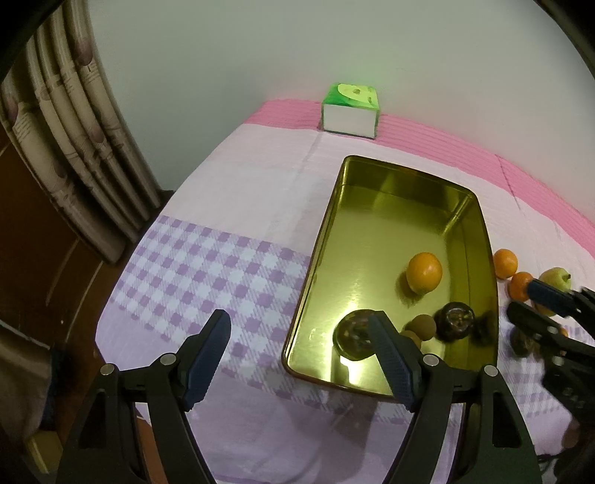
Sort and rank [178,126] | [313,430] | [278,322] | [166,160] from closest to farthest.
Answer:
[313,430]
[278,322]
[178,126]
[166,160]

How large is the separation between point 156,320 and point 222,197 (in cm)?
17.0

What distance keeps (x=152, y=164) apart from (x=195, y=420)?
0.99m

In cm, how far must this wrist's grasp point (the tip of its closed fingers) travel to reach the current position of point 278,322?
7.0

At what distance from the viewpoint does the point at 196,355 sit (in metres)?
0.07

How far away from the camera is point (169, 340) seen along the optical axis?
0.603 ft

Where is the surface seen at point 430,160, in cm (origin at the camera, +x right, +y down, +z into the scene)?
(22.4, -15.4, 31.6)

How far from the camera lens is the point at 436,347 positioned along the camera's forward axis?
0.17 meters

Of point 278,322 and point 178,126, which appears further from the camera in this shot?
point 178,126

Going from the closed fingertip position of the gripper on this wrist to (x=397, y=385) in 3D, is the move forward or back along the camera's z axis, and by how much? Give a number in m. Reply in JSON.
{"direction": "back", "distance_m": 0.060}

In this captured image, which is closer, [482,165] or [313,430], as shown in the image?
[313,430]

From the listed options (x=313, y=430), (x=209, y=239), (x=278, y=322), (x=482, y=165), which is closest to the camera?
(x=313, y=430)

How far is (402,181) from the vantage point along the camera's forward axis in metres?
0.24

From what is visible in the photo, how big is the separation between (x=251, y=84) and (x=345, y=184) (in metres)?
0.39

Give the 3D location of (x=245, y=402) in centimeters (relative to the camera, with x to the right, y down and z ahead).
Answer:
(-4.3, 12.5, 15.6)

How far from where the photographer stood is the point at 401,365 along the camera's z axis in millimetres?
70

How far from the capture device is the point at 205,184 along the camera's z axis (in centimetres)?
29.4

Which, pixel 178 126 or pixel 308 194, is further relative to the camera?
pixel 178 126

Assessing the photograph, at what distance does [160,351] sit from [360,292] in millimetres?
202

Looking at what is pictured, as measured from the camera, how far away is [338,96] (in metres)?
0.32

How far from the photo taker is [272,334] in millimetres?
188

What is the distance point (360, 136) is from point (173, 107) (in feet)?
1.89

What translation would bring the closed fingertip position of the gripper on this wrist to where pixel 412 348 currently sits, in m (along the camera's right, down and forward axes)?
(0.046, 0.003, -0.054)

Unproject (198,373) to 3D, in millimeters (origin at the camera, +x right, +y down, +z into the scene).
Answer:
(-36, 44, 69)

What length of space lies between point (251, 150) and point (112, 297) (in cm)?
29.2

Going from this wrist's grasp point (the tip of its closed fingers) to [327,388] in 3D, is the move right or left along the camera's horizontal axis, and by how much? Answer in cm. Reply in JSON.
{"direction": "right", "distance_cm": 2.4}

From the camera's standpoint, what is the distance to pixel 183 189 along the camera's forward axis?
0.29 m
